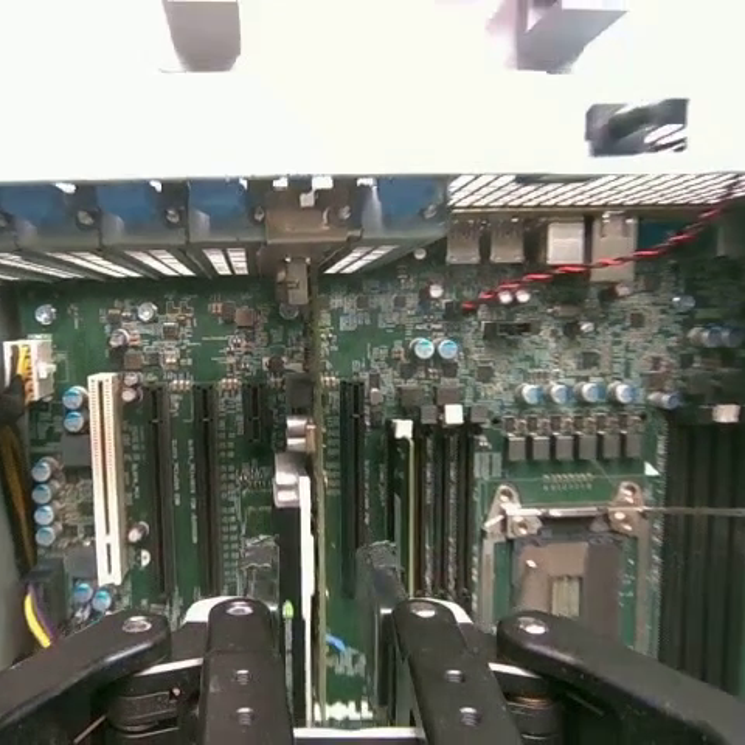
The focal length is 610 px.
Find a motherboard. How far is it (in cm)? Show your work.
Pixel: (488, 441)
Endpoints: (34, 526), (702, 428)
Size in pixels = √((702 - 34)² + (526 - 428)²) = 675 px
Actual size ≈ 29.2 cm
Distance = focal length × actual size / size in pixels = 610 × 29.2 / 675 = 26.4 cm
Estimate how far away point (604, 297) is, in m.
0.260
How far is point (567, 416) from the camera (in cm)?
26.4
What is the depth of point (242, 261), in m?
0.195
